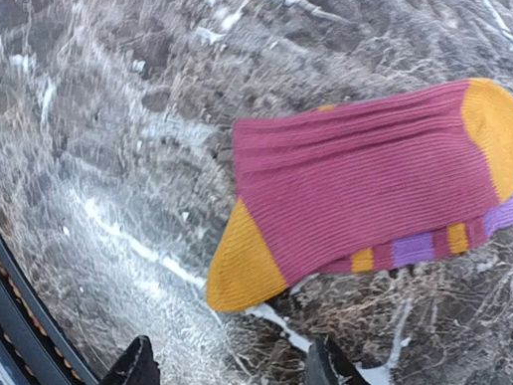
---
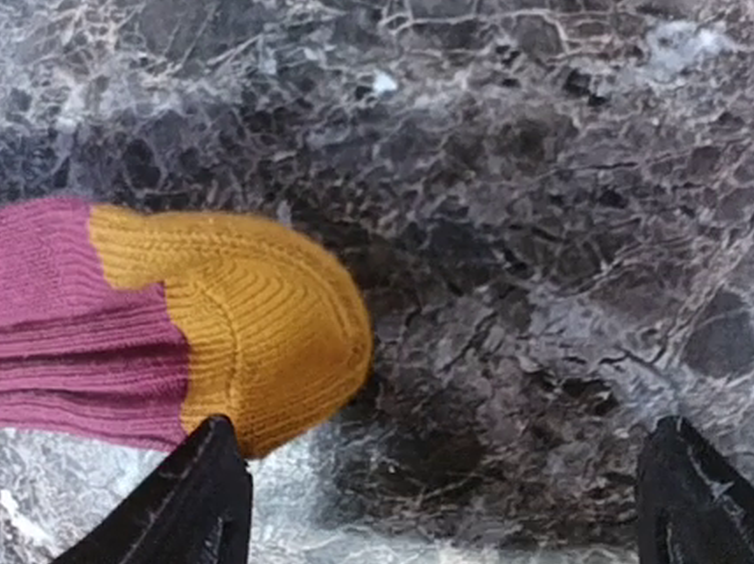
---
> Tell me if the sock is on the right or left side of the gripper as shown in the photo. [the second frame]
left
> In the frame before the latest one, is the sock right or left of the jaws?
right
